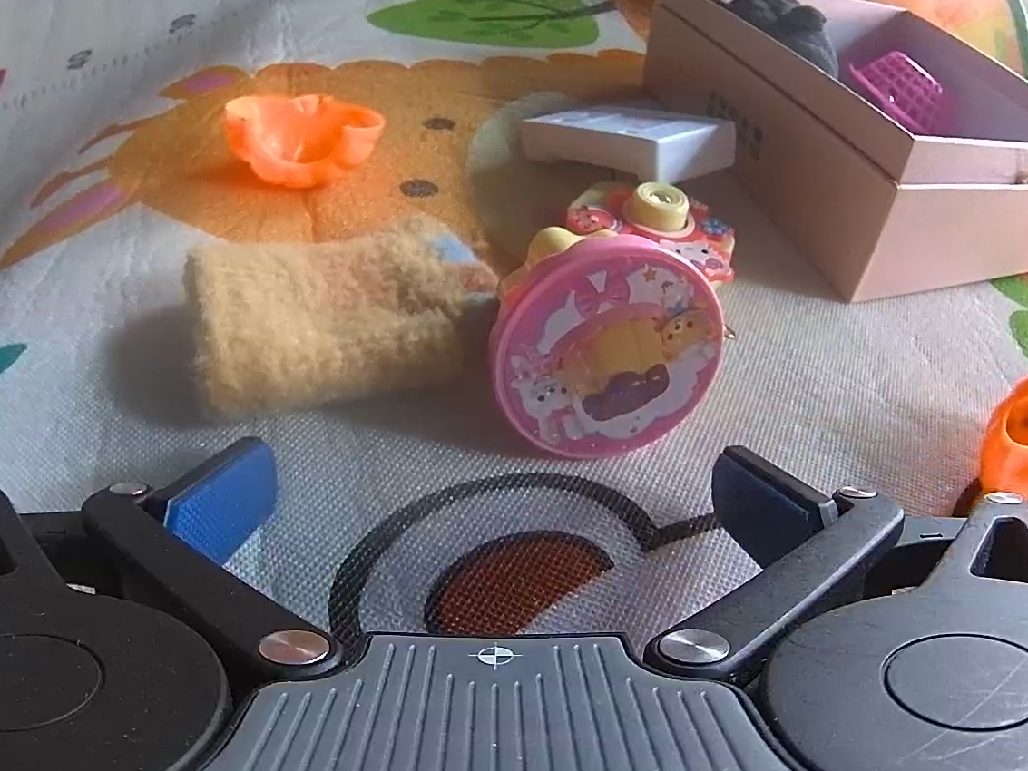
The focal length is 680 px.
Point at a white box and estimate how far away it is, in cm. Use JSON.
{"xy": [628, 136], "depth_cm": 22.7}
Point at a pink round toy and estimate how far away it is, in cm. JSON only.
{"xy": [610, 355], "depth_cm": 14.9}
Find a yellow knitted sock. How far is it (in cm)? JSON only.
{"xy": [319, 314], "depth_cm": 16.8}
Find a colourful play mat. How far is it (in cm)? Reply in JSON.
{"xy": [83, 231], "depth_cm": 21.4}
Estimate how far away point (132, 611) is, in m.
0.06
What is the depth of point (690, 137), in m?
0.23
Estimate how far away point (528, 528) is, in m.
0.14
